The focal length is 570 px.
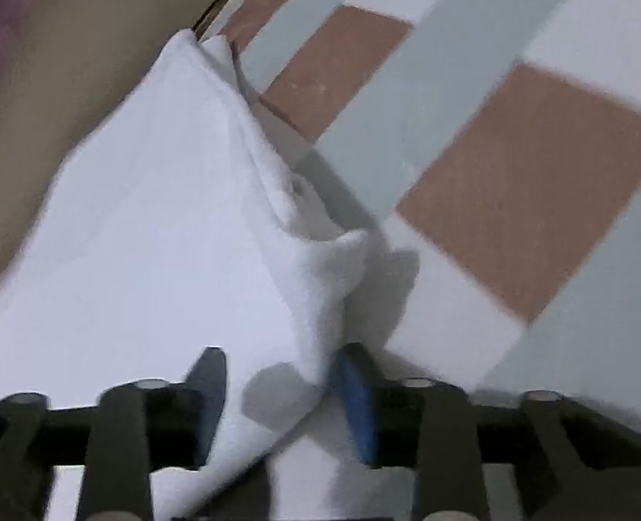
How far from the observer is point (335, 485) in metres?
0.146

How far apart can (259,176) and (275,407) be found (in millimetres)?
77

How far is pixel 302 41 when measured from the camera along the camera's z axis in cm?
29.0

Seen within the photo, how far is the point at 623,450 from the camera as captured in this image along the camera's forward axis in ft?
0.244

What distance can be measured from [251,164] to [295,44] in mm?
131

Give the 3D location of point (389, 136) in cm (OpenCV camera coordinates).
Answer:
(2.6, -4.6, 20.9)

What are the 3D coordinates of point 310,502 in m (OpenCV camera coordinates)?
(-0.002, 0.067, 0.148)

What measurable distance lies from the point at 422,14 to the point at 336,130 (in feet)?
0.215

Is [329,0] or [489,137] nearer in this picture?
[489,137]

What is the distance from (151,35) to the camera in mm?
419

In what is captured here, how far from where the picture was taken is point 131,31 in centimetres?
40.9

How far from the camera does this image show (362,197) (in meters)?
0.203

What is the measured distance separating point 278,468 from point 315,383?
31 millimetres

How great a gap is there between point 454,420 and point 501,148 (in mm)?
110

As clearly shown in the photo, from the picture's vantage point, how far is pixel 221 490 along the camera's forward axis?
0.157 m

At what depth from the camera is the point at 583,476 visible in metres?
0.065

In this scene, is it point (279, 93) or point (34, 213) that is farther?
point (34, 213)

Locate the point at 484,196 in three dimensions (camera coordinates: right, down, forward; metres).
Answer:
(0.050, -0.019, 0.168)

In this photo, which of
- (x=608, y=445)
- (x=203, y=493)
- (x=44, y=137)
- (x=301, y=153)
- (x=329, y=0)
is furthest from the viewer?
(x=44, y=137)

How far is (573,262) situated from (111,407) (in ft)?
0.377

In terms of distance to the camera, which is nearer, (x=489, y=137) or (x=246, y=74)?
(x=489, y=137)

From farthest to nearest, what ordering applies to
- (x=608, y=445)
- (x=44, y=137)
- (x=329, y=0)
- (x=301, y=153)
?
(x=44, y=137)
(x=329, y=0)
(x=301, y=153)
(x=608, y=445)

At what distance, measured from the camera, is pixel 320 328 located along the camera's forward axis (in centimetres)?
14.2
